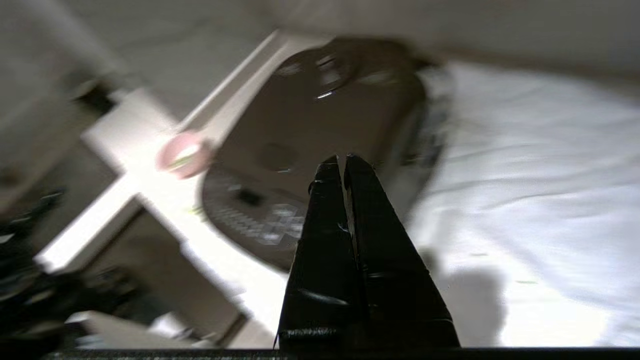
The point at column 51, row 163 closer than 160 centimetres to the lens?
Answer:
Yes.
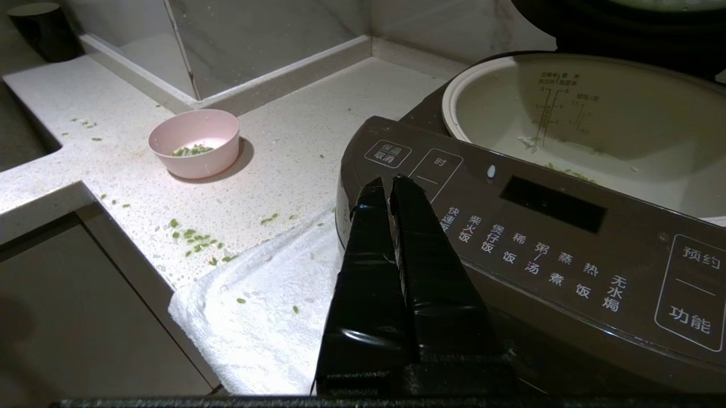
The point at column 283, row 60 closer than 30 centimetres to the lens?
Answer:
No.
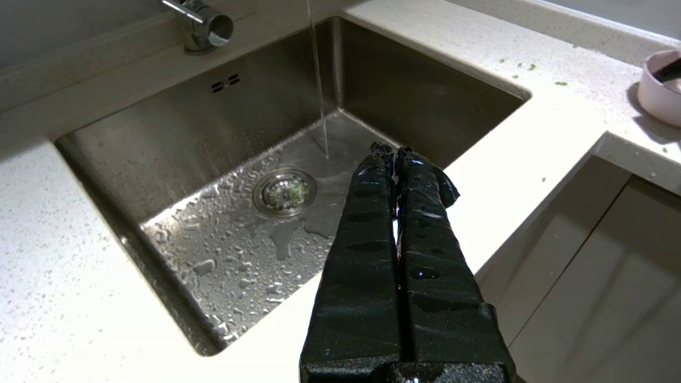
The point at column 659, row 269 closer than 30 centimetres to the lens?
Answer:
No.
